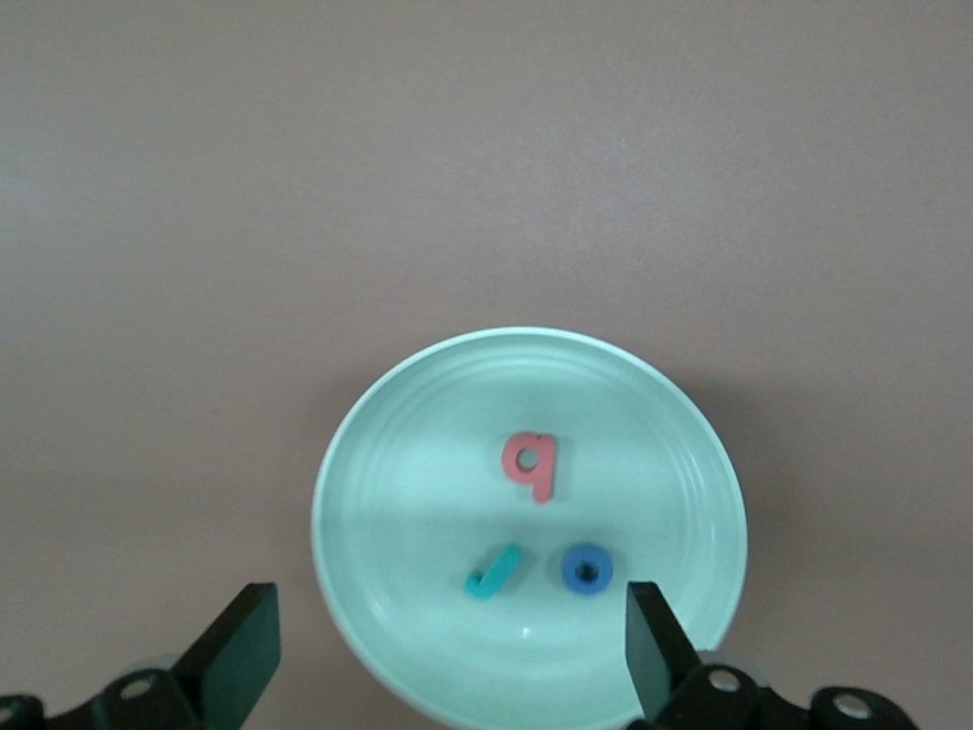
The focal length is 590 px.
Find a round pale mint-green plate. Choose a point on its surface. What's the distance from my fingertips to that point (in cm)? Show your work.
Where the fingertips would meet: at (454, 594), depth ≈ 16.4 cm
Round pale mint-green plate: at (417, 502), depth ≈ 29.1 cm
Ahead = object depth − fingertip depth = 29.1 − 16.4 = 12.7 cm
Right of the fingertips ≈ -2.6 cm
Down from the fingertips ≈ 0.2 cm
Straight-line distance = √(ahead² + right² + down²) = √(12.7² + (-2.6)² + 0.2²) = 13.0 cm
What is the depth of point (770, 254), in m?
0.263
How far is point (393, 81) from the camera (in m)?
0.271
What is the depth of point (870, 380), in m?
0.265
